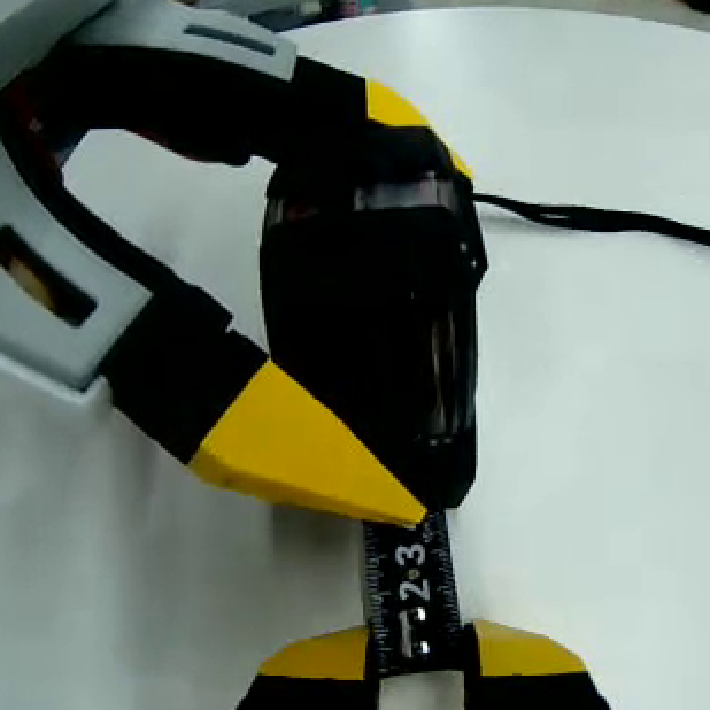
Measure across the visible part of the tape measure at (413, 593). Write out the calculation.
Real size: about 2.3 cm
Opposite edges: (366, 598), (456, 590)
Size in the image = sqrt((456 - 366)^2 + (598 - 590)^2) = 90 px
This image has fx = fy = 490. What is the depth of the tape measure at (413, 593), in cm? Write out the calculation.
Distance from the camera = focal length * real size / size in the image = 490 * 2.3 / 90 = 12.5 cm
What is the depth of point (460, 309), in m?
0.094
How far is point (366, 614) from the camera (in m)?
0.123
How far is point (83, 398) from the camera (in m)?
0.070
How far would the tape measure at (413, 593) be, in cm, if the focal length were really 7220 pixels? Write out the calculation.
Distance from the camera = focal length * real size / size in the image = 7220 * 2.3 / 90 = 184.5 cm
